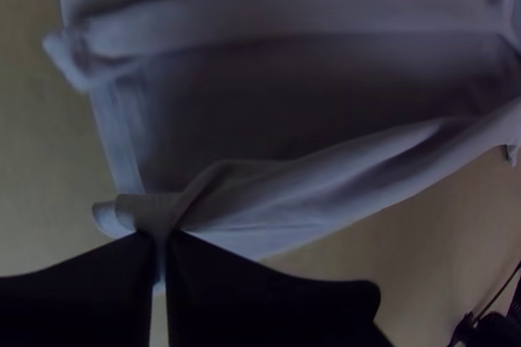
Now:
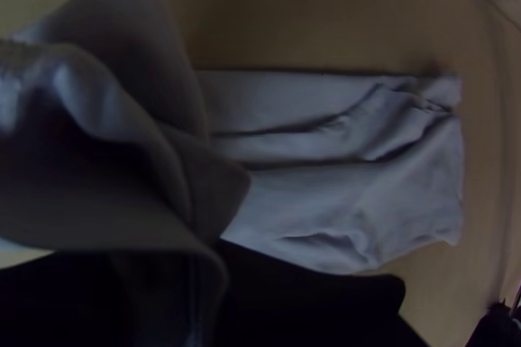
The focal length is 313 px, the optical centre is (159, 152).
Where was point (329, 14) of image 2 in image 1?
out of view
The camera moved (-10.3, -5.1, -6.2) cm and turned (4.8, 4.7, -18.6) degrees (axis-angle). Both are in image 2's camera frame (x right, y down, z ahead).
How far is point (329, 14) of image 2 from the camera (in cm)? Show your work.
Same point in image 1: out of view, so can't triangulate
Depth by eye ≈ 25.5 cm
